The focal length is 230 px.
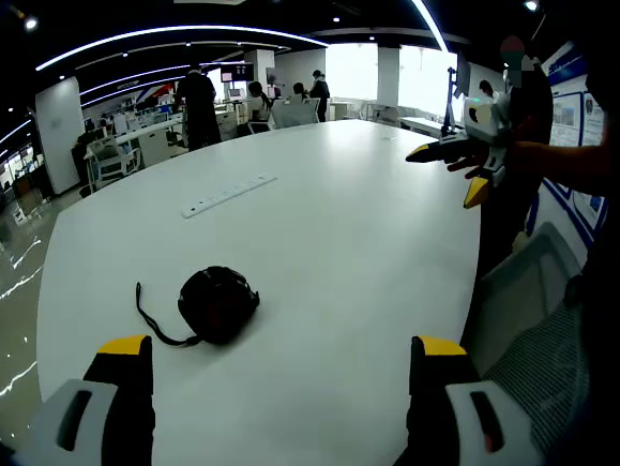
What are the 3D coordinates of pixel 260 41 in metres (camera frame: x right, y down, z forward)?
(-1.303, -5.730, 4.814)

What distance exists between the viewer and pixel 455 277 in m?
0.345

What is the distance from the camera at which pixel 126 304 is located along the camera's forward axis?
25.9cm

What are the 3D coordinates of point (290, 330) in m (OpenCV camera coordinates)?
(-0.023, 0.123, 0.267)

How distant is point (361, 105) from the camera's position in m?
5.547

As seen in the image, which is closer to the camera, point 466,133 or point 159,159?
point 466,133

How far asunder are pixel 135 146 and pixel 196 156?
2.277 m

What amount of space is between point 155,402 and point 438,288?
437 mm

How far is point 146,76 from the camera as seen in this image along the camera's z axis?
402.3cm

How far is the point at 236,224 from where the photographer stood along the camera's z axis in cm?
45.0

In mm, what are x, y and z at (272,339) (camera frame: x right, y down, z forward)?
(-44, 131, 256)

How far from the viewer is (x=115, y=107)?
12.025 ft

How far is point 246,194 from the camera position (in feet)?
1.848

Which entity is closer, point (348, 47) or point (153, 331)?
point (153, 331)

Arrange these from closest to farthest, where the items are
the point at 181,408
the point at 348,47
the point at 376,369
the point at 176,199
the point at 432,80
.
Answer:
the point at 181,408
the point at 376,369
the point at 176,199
the point at 432,80
the point at 348,47

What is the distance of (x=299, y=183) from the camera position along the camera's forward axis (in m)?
0.625

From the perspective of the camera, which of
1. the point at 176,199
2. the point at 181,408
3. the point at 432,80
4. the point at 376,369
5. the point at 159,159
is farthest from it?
the point at 432,80

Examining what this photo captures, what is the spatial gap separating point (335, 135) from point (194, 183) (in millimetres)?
883

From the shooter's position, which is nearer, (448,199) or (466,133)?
(466,133)

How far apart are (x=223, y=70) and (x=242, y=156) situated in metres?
3.233

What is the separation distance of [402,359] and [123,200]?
2.687ft

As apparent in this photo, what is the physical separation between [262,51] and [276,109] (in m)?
6.496

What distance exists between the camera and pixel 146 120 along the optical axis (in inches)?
132.94
